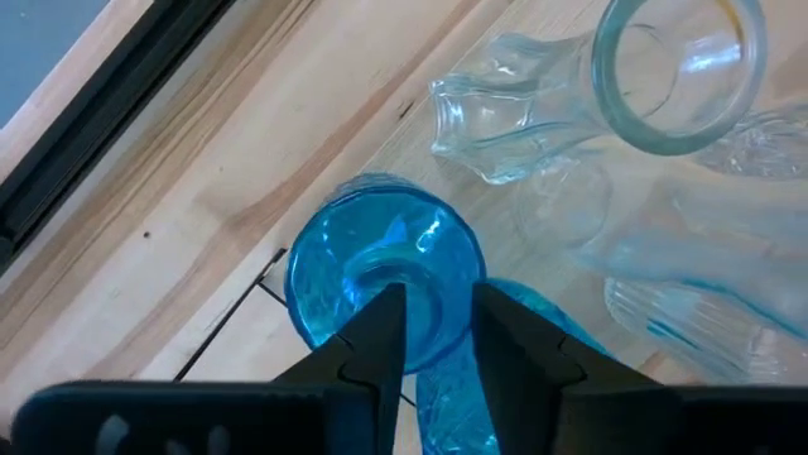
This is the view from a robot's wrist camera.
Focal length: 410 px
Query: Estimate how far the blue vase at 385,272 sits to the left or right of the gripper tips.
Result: 0.016 meters to the left
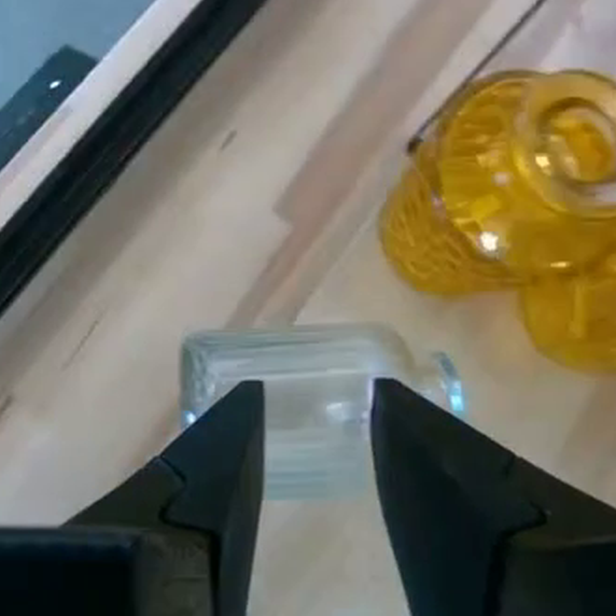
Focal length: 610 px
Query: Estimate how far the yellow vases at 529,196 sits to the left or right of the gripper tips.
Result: 0.064 meters to the right
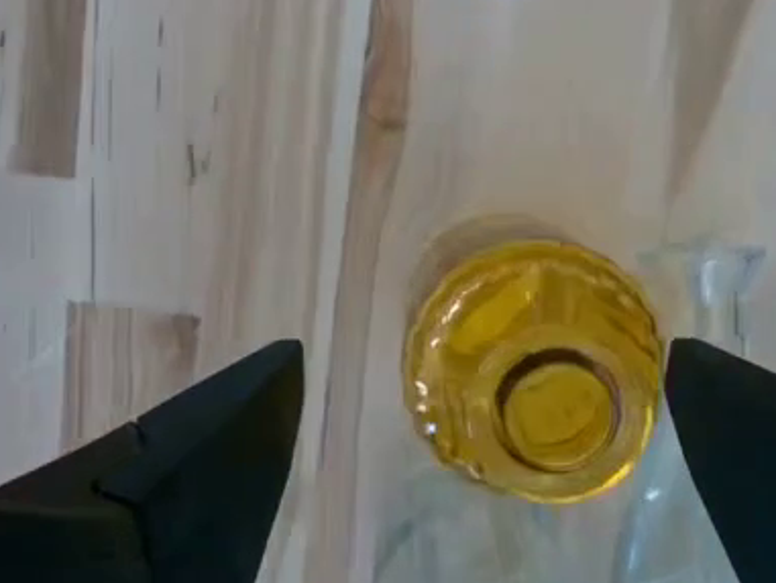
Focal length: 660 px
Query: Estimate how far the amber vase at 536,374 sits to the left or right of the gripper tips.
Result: 0.011 meters to the right
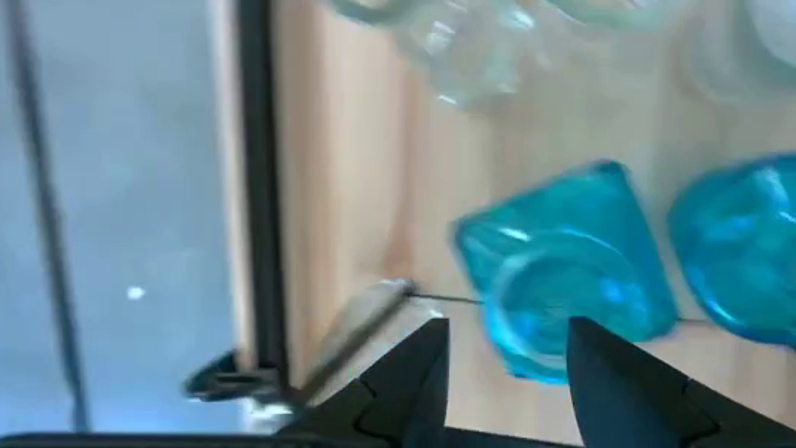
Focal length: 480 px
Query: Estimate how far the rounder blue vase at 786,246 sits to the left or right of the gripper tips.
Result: 0.092 meters to the right
